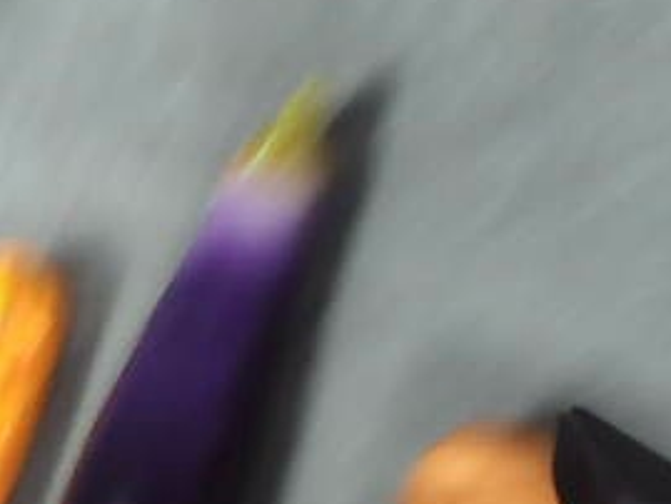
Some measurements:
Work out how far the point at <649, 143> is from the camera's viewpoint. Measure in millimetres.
321

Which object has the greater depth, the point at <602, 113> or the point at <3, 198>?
point at <3, 198>

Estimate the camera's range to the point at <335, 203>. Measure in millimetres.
365

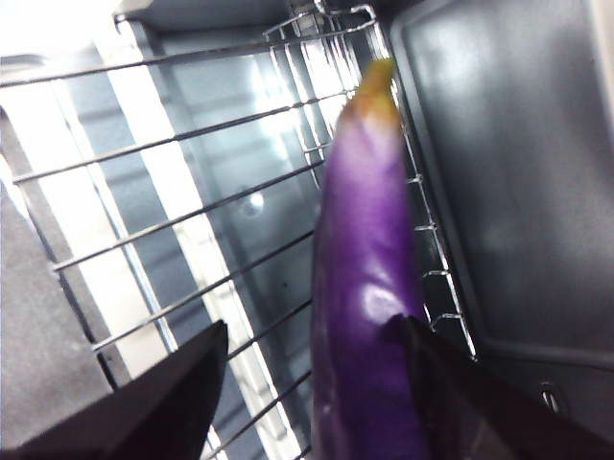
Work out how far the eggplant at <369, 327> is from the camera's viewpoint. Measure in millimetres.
116

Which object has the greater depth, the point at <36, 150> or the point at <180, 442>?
point at <36, 150>

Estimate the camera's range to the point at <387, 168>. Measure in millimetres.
132

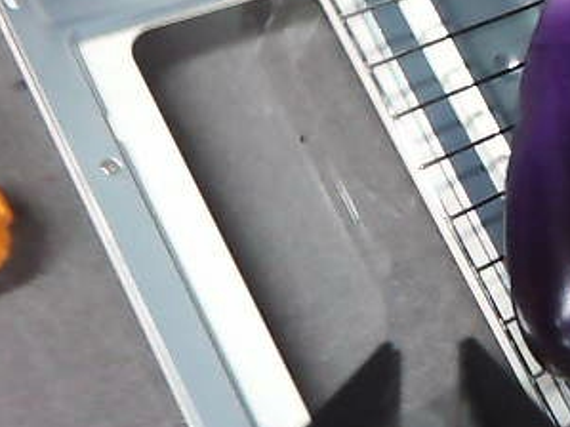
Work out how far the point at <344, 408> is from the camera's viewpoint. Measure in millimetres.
100

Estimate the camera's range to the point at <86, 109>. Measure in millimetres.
358

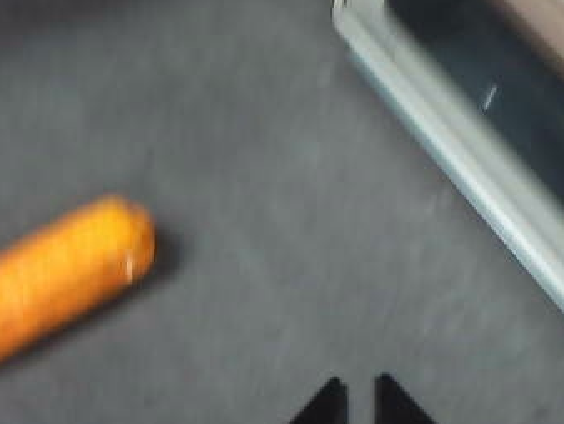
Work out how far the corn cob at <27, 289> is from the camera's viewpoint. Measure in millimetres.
391

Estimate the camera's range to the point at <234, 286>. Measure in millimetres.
440

